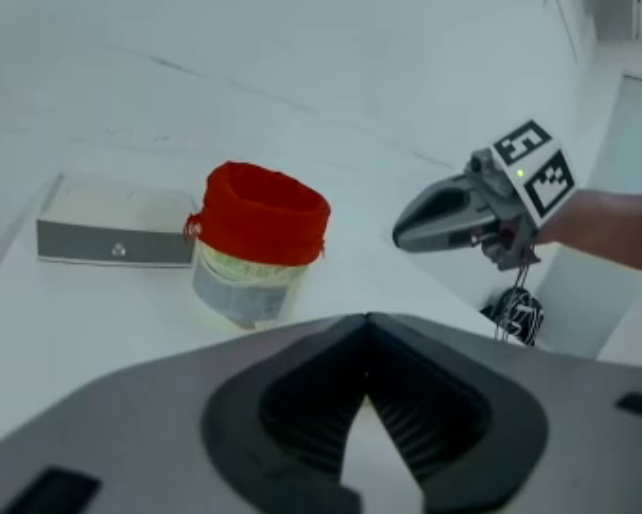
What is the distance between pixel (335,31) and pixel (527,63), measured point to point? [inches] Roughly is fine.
~41in
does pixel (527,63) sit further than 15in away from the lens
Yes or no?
yes
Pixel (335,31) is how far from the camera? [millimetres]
~476mm
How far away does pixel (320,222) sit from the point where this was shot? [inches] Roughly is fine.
~15in
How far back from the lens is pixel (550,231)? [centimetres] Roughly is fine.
~26cm
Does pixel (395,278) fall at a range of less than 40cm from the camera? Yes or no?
no
